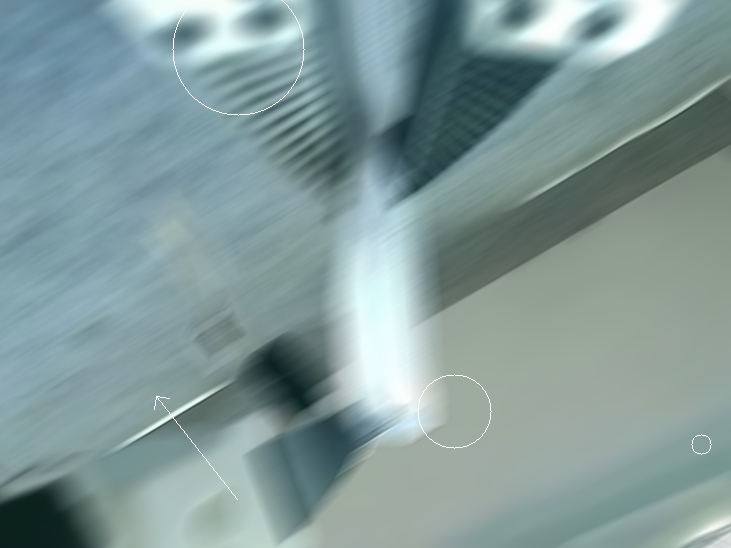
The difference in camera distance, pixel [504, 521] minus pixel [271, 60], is 347 millimetres.
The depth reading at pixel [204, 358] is 469 millimetres.
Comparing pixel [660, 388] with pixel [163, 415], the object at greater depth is pixel [163, 415].
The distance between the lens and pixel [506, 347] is 491 millimetres.
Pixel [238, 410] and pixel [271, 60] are 526 millimetres apart.
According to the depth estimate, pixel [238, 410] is 561 millimetres from the camera.
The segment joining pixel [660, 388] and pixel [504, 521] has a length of 167 millimetres.
